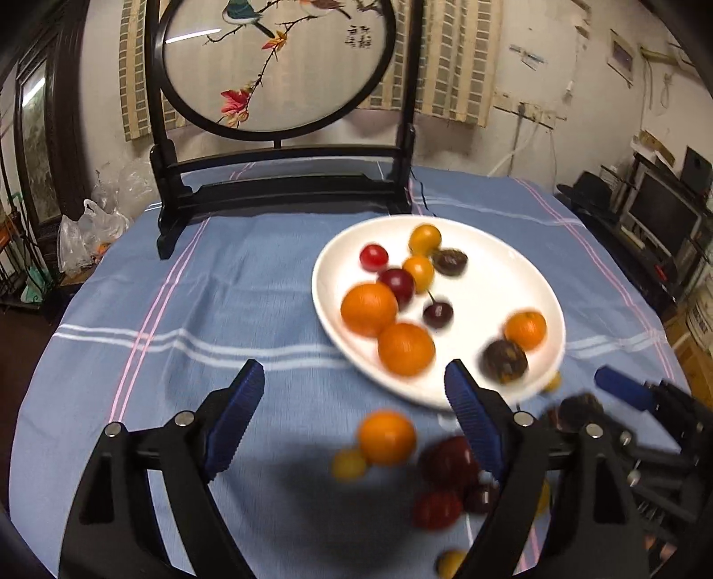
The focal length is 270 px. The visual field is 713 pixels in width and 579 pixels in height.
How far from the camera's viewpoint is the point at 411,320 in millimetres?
249

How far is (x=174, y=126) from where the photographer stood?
721 mm

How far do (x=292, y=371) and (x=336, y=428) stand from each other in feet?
0.192

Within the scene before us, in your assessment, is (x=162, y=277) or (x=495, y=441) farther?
(x=162, y=277)

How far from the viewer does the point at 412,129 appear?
0.304 meters

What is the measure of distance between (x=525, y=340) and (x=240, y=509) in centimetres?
25.8

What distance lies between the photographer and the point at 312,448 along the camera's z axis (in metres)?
0.166

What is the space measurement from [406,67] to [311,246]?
267 millimetres

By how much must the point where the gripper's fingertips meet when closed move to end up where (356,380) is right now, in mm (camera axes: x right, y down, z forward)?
(2, 34, 77)

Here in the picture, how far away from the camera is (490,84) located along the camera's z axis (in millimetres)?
643

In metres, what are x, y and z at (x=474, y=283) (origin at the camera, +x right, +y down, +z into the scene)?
(0.138, -0.010, 0.292)

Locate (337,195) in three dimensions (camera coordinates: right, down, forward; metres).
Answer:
(-0.022, -0.136, 0.367)

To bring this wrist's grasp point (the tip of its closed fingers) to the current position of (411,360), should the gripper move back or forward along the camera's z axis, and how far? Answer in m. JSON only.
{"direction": "forward", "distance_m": 0.049}

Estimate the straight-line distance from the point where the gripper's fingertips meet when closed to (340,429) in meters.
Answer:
0.079

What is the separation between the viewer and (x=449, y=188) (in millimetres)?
493

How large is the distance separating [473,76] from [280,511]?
43.96 inches

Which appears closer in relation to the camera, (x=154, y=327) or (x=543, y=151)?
(x=154, y=327)

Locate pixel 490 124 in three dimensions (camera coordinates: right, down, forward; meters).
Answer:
(0.556, -0.683, 0.857)

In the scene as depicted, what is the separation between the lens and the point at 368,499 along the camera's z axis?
14.1 cm

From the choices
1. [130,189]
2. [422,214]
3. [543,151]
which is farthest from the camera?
[543,151]

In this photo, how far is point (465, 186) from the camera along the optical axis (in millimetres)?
512

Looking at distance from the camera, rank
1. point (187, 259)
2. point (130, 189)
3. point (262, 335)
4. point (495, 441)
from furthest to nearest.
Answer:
point (130, 189), point (187, 259), point (262, 335), point (495, 441)

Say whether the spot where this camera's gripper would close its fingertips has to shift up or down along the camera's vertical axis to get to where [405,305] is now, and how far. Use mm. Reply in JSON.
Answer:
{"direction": "up", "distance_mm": 23}

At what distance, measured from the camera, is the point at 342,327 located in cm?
21.7

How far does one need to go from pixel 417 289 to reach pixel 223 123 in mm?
306

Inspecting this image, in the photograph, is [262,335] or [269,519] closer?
[269,519]

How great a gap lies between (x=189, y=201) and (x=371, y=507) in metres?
0.426
